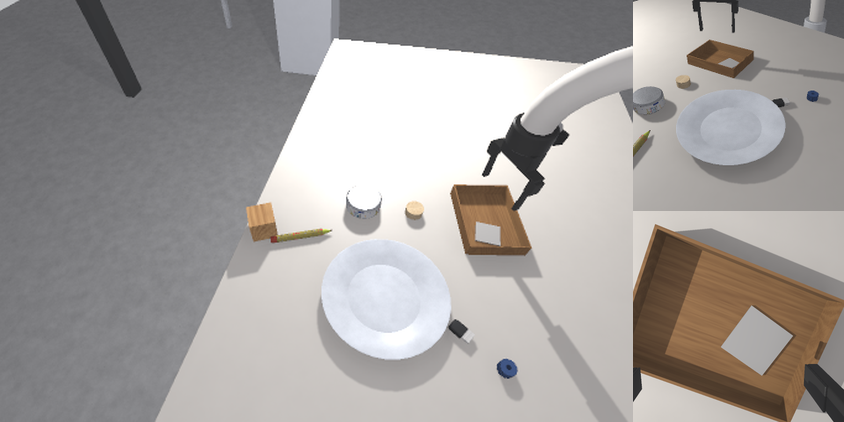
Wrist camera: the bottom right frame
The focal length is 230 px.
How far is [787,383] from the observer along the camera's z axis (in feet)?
0.82

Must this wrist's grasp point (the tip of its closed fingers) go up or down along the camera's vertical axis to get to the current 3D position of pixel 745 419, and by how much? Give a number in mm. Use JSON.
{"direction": "down", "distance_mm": 82}

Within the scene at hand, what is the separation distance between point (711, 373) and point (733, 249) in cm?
13.0

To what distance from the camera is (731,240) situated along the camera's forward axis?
0.23 m

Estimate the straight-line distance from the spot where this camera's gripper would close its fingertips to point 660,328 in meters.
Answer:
0.13

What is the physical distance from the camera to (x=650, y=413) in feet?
0.82

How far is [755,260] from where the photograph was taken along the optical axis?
0.757ft

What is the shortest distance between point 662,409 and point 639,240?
0.593 feet

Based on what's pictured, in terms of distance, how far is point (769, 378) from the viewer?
247 mm

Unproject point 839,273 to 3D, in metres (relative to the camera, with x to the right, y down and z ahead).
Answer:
(0.103, -0.044, 0.238)

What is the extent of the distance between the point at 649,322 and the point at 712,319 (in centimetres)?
6.5

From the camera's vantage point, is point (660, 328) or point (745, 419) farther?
point (745, 419)

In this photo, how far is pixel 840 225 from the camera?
23.0 centimetres

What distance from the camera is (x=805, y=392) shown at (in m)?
0.26

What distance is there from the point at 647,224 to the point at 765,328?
0.511 ft

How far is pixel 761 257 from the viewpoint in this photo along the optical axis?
0.757 feet

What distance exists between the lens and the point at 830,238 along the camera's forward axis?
0.761 ft

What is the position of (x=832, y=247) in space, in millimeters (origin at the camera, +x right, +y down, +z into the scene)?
(94, -69, 233)

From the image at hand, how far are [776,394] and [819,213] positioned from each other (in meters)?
0.19

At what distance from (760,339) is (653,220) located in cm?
15.8

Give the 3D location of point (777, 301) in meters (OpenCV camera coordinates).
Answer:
(0.040, -0.015, 0.235)
